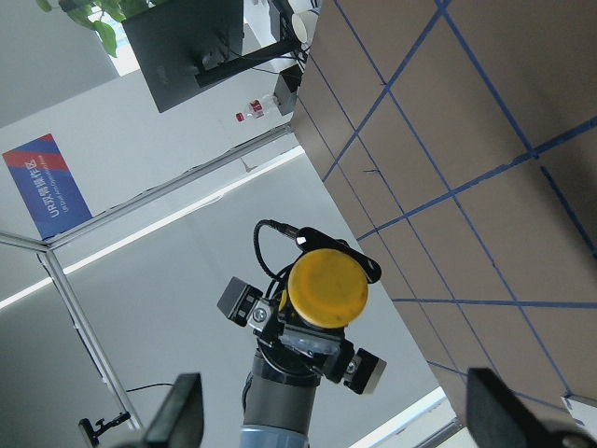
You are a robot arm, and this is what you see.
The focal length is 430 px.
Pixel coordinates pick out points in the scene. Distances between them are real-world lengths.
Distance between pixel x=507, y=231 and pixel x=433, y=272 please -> 14.4 inches.
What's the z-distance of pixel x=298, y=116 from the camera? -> 57.1 inches.
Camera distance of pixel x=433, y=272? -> 42.6 inches.
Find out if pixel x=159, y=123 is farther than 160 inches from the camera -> No.
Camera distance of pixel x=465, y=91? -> 25.9 inches.
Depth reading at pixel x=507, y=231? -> 28.9 inches.
